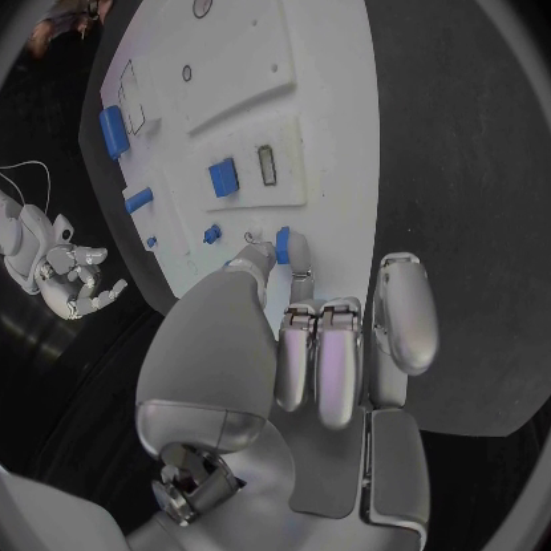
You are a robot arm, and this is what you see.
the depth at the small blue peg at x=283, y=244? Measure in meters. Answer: ~0.14 meters.
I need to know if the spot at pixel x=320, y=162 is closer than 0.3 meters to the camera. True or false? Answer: True.
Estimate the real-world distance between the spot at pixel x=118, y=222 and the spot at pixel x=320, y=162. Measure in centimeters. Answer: ~44 centimeters.
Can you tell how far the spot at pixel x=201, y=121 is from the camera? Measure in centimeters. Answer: ~12 centimeters.
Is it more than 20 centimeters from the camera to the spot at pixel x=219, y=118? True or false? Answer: False.
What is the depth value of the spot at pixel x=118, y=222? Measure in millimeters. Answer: ~315 millimeters.
